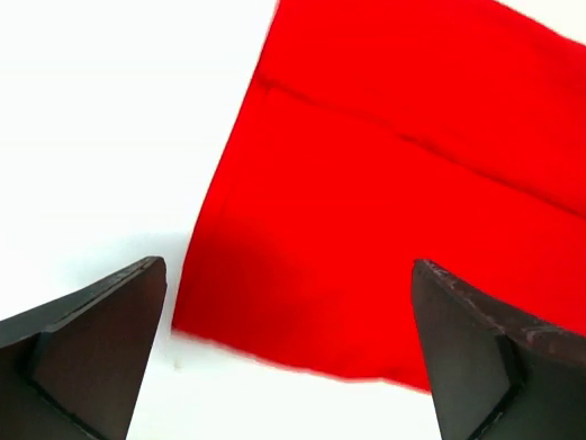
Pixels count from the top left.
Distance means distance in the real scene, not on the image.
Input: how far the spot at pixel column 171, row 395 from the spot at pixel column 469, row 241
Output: approx 27.7 cm
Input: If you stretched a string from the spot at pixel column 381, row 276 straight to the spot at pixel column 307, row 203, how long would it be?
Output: Around 8.7 cm.
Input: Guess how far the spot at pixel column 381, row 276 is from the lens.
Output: Close to 36.6 cm.
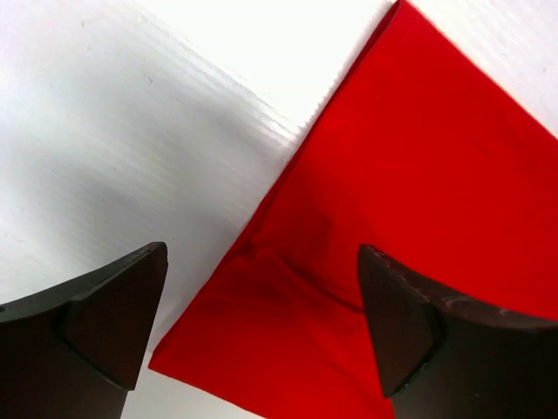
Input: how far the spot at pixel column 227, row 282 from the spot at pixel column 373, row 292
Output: approx 9.1 cm
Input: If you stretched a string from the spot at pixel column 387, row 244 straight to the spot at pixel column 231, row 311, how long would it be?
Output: Around 9.6 cm.
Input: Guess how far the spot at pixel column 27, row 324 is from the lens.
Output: Close to 6.7 cm.
